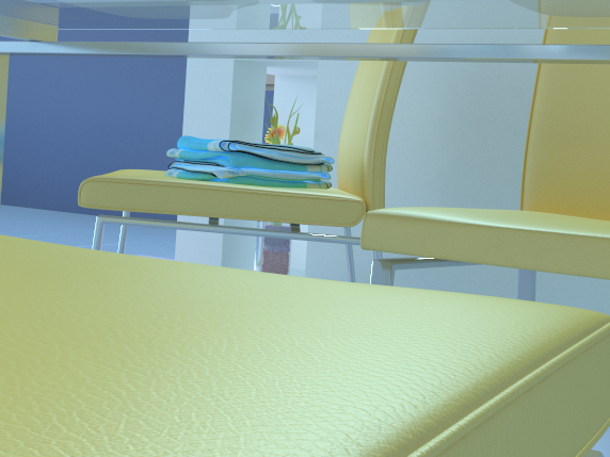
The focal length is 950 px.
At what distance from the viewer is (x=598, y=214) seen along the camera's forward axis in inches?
46.9

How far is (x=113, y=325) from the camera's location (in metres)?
0.30

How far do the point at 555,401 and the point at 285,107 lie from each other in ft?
7.16

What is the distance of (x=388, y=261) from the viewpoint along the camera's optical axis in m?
0.94

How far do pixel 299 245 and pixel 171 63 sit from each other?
2.79 metres

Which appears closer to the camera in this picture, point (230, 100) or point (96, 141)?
point (230, 100)

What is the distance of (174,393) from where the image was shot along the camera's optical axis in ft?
0.71

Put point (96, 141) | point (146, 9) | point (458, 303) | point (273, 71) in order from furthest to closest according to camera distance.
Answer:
1. point (96, 141)
2. point (273, 71)
3. point (146, 9)
4. point (458, 303)

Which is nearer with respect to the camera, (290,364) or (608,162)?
(290,364)

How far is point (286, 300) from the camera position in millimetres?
342

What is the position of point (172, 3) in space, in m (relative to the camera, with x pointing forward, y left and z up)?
(0.99, 0.14, 0.24)

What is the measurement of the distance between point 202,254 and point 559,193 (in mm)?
1082

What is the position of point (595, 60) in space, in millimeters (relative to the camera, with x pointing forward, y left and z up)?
(879, -278, 161)

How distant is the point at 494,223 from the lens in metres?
0.87

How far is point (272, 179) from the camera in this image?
1.39 metres

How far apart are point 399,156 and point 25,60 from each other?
415 centimetres

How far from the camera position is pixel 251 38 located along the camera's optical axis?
2044 millimetres

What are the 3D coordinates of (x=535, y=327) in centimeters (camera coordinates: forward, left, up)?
(30, -7, -3)

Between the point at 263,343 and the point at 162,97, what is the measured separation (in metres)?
4.85

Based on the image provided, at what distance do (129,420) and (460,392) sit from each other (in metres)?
0.08

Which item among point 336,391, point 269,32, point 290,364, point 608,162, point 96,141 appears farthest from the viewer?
point 96,141

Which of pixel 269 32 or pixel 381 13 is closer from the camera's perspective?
pixel 381 13

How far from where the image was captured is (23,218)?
4.84 metres
